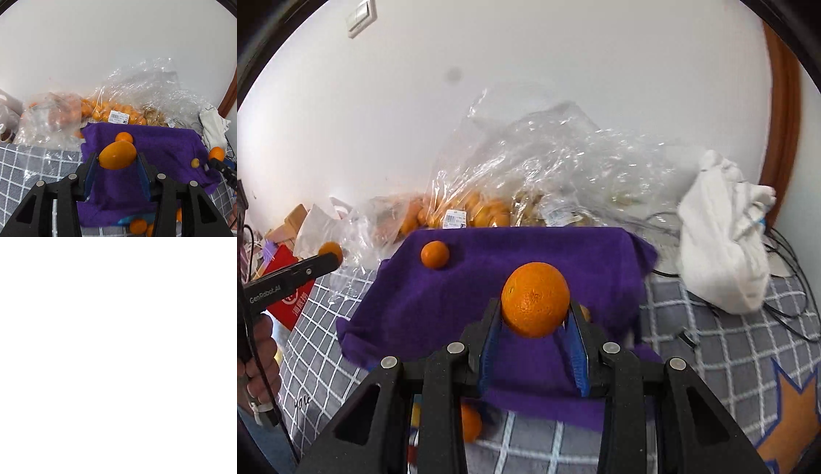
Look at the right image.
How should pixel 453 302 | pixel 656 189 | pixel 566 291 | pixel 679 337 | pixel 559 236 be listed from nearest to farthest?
pixel 566 291 < pixel 679 337 < pixel 453 302 < pixel 559 236 < pixel 656 189

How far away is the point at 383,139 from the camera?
37.6 cm

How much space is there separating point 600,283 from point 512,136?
0.879 feet

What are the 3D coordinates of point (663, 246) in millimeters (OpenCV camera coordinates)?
(175, -2, 269)

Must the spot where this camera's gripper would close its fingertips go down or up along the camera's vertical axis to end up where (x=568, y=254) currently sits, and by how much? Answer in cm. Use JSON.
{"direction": "up", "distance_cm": 2.9}

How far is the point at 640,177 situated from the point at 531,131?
0.619ft

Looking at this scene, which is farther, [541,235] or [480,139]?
[480,139]

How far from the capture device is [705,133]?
0.27m

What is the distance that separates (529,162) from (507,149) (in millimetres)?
45

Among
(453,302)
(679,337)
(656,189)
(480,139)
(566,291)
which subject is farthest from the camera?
(480,139)

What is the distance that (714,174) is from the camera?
20.5 cm

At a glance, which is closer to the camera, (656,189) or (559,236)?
(559,236)

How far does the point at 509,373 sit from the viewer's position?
18.3cm

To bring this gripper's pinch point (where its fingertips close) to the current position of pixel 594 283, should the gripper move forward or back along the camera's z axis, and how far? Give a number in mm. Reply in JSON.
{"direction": "forward", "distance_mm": 117}

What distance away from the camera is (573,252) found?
277 millimetres

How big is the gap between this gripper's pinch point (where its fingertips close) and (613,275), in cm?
14.4

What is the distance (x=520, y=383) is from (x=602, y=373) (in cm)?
13.7

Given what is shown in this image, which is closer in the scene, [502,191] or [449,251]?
[449,251]

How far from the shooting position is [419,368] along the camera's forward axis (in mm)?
66

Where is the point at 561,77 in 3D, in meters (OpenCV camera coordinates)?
(0.043, -0.269, 0.275)

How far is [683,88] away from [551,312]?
1.325 feet

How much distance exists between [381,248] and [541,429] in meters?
0.37

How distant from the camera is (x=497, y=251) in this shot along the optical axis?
0.30 meters

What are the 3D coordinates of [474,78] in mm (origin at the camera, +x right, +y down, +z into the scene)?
(-102, -286, 288)

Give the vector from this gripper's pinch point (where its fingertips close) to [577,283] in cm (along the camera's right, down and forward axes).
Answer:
(4.9, 0.5, 12.1)

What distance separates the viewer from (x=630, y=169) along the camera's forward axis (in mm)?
308

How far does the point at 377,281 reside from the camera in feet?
0.85
